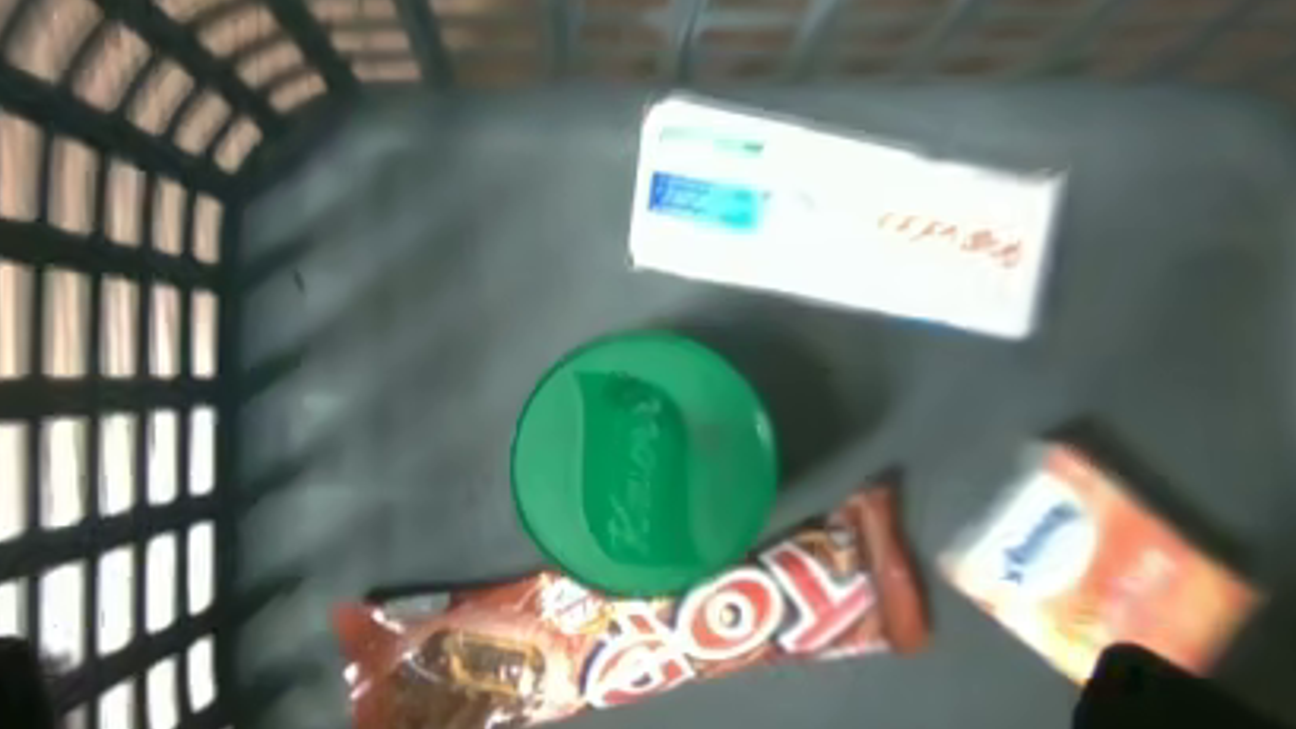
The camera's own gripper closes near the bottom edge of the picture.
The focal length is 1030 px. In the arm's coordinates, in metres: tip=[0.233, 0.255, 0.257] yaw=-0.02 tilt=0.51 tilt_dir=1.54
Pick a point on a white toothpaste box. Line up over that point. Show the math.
White toothpaste box: at (784, 207)
Spot straight below the gripper: (557, 512)
Error right in the image ~ 0.070 m
Error up in the image ~ 0.087 m
Image right, in the arm's axes = (cos(yaw), sin(yaw)) = (cos(-0.02), sin(-0.02)) = (1.000, -0.020)
Image up, in the arm's axes = (-sin(yaw), cos(yaw)) = (0.020, 1.000)
Move = error right * image right + error up * image up = 0.070 * (1.000, -0.020) + 0.087 * (0.020, 1.000) = (0.072, 0.086) m
Goal = tip + move = (0.233, 0.255) + (0.072, 0.086) = (0.305, 0.341) m
Length of the move = sqrt(0.072**2 + 0.086**2) = 0.112 m
Lined up before moving (within 0.02 m)? 0.112 >= 0.02, so no
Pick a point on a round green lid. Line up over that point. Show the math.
Round green lid: at (641, 445)
Spot straight below the gripper: (557, 512)
Error right in the image ~ 0.020 m
Error up in the image ~ 0.015 m
Image right, in the arm's axes = (cos(yaw), sin(yaw)) = (cos(-0.02), sin(-0.02)) = (1.000, -0.020)
Image up, in the arm's axes = (-sin(yaw), cos(yaw)) = (0.020, 1.000)
Move = error right * image right + error up * image up = 0.020 * (1.000, -0.020) + 0.015 * (0.020, 1.000) = (0.020, 0.015) m
Goal = tip + move = (0.233, 0.255) + (0.020, 0.015) = (0.253, 0.270) m
Length of the move = sqrt(0.020**2 + 0.015**2) = 0.025 m
Lined up before moving (within 0.02 m)? 0.025 >= 0.02, so no
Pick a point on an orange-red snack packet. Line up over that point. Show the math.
Orange-red snack packet: at (1078, 568)
Spot straight below the gripper: (557, 512)
Error right in the image ~ 0.155 m
Error up in the image ~ -0.023 m
Image right, in the arm's axes = (cos(yaw), sin(yaw)) = (cos(-0.02), sin(-0.02)) = (1.000, -0.020)
Image up, in the arm's axes = (-sin(yaw), cos(yaw)) = (0.020, 1.000)
Move = error right * image right + error up * image up = 0.155 * (1.000, -0.020) + (-0.023) * (0.020, 1.000) = (0.155, -0.026) m
Goal = tip + move = (0.233, 0.255) + (0.155, -0.026) = (0.388, 0.229) m
Length of the move = sqrt(0.155**2 + (-0.026)**2) = 0.157 m
Lined up before moving (within 0.02 m)? 0.157 >= 0.02, so no
